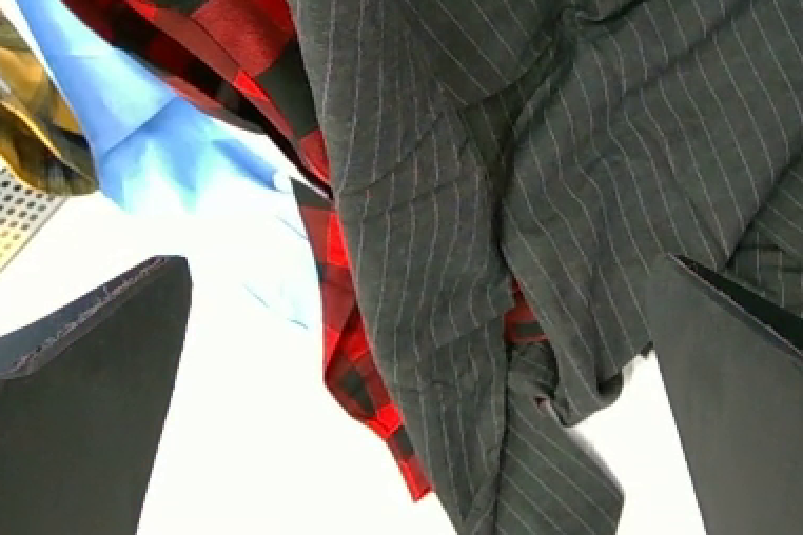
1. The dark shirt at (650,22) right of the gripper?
yes
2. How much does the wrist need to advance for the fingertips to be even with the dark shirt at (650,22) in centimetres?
The approach depth from the fingertips to the dark shirt at (650,22) is about 23.8 cm.
